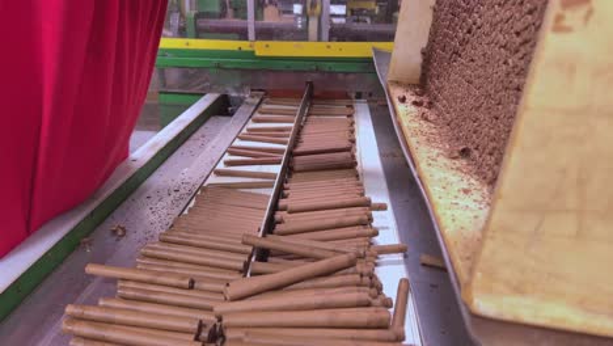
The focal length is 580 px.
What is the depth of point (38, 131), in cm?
48.4
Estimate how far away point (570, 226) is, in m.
0.331
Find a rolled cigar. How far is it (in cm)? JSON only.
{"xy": [309, 319], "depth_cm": 42.8}
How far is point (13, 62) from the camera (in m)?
0.453
